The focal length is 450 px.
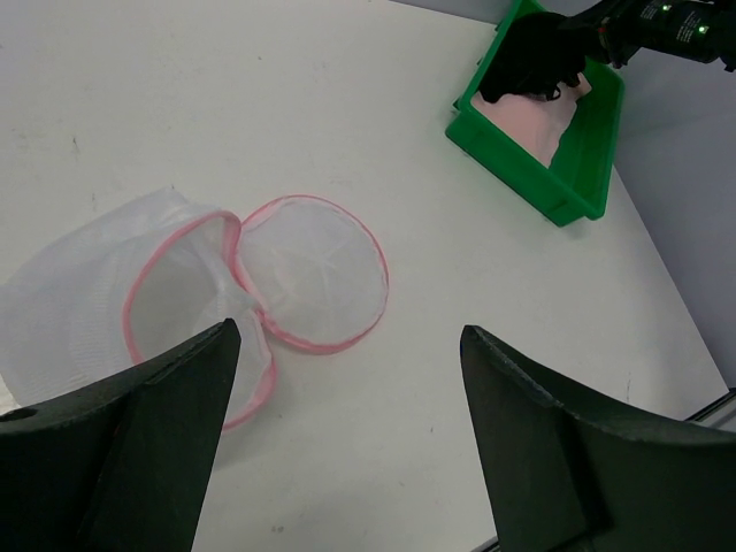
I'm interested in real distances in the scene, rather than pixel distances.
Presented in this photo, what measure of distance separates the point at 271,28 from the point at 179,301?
37.0 cm

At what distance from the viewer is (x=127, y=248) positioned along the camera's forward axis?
0.266 meters

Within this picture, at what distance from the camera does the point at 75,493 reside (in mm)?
68

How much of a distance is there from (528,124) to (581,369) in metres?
0.354

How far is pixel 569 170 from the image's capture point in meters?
0.706

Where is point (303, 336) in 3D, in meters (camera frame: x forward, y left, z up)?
(0.407, 0.057, -0.052)

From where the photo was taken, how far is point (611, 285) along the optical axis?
647 mm

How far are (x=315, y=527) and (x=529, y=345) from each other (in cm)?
31.5

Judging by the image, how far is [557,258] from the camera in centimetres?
61.5

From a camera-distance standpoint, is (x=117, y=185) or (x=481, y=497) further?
(x=481, y=497)

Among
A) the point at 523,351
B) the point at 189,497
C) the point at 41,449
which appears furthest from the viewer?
the point at 523,351

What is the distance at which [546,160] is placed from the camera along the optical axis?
0.686m

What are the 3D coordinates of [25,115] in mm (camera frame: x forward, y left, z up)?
(373, 285, 137)

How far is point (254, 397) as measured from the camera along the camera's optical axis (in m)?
0.301

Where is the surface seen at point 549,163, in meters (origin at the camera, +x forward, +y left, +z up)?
(0.689, -0.281, 0.177)

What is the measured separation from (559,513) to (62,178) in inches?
16.72

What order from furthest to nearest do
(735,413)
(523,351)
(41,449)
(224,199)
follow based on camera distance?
(735,413)
(523,351)
(224,199)
(41,449)

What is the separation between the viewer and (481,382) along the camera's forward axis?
0.408 feet

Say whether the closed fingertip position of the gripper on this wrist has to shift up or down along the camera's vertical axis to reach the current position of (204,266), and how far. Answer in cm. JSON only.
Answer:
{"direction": "up", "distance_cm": 2.7}

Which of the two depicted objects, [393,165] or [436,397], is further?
[393,165]

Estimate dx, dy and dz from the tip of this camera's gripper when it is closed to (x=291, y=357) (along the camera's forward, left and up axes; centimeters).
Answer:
(24.9, 6.0, -5.1)

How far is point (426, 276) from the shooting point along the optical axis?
49.9 cm

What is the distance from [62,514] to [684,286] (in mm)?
902

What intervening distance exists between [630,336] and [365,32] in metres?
0.558

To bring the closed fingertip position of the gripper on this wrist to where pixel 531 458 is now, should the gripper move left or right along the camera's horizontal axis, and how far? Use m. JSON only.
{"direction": "right", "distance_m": 0.038}

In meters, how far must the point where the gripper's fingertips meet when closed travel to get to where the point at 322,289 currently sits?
0.288

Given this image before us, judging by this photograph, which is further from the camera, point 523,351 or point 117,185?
point 523,351
